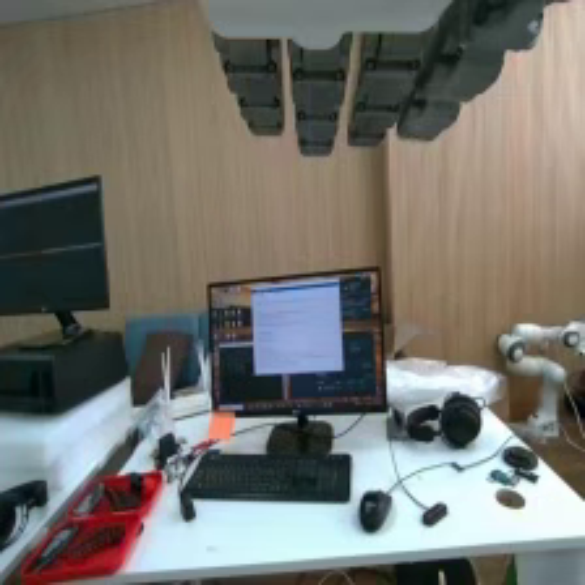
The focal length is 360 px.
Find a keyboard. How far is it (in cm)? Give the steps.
Position in the image: (259, 479)
Endpoints: (192, 476), (348, 479)
Size in pixels = √((348 - 192)² + (479 - 476)²) = 156 px
Real size ≈ 42.8 cm
Distance from the camera = focal length · real size / size in pixels = 360 · 42.8 / 156 = 98.8 cm
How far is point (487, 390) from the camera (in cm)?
111.3
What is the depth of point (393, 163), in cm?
233.7
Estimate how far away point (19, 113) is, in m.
2.371
